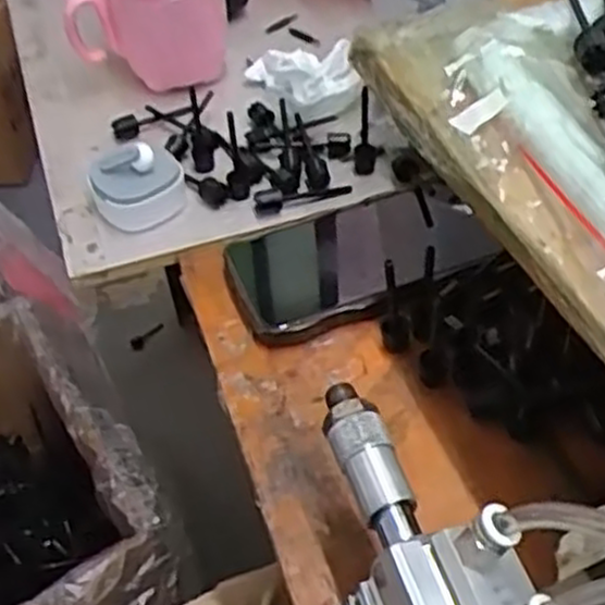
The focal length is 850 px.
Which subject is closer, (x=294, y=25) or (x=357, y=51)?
(x=357, y=51)

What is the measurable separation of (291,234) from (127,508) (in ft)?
0.983

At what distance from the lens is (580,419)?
40.7 cm

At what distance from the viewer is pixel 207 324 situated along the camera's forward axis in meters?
0.474

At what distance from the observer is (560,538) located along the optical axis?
0.268m

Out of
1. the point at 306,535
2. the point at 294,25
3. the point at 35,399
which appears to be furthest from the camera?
the point at 35,399

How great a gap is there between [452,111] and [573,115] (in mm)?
51

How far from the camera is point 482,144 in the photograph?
0.345 meters

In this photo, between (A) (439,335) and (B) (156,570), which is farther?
(B) (156,570)

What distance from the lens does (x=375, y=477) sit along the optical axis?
12.95 inches

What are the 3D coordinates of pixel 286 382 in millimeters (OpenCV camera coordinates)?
(-8, 42, 451)

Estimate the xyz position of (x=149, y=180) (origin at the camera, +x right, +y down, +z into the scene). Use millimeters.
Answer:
(-92, -74, 518)

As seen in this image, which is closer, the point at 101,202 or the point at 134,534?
the point at 101,202

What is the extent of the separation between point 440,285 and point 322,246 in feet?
0.365

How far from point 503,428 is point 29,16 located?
0.523 meters

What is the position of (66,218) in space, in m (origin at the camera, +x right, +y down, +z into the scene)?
(-0.151, -0.054, 0.550)

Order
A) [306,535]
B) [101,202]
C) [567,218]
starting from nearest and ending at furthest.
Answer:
[567,218], [306,535], [101,202]

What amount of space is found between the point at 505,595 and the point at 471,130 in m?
0.182

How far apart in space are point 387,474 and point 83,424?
481 mm

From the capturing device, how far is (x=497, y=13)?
388 millimetres

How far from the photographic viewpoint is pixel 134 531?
0.690 m

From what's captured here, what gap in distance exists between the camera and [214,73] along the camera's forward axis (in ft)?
2.091

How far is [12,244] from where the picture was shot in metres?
1.091
